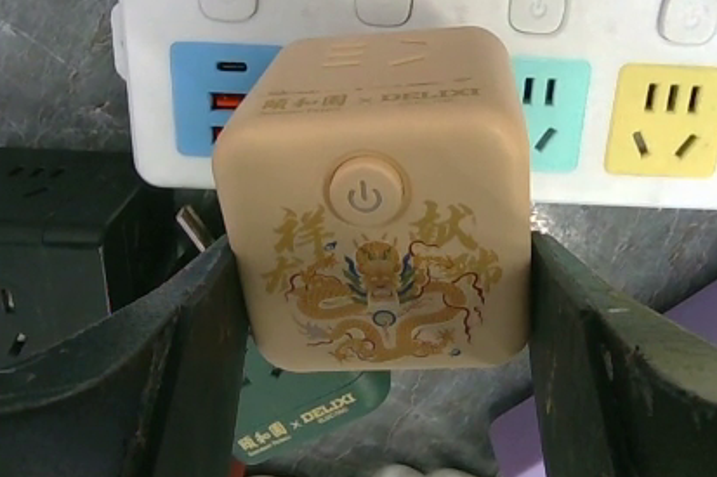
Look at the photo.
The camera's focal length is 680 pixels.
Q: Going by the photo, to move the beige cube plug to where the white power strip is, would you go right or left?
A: right
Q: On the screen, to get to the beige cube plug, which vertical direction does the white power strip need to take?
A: down
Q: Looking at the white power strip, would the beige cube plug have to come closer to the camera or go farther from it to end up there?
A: farther
